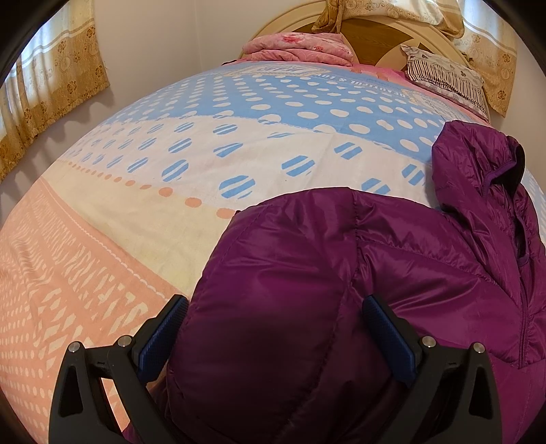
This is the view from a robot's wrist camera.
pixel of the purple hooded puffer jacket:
<392, 259>
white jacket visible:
No.
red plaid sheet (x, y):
No red plaid sheet visible.
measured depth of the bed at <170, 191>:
0.170 m.
